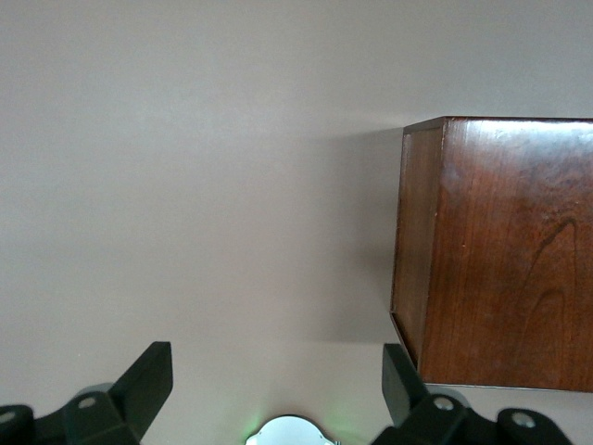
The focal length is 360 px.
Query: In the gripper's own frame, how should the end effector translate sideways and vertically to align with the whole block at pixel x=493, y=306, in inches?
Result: right: 10.0 in; down: 2.5 in
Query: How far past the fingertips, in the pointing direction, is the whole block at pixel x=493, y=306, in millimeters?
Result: about 280 mm
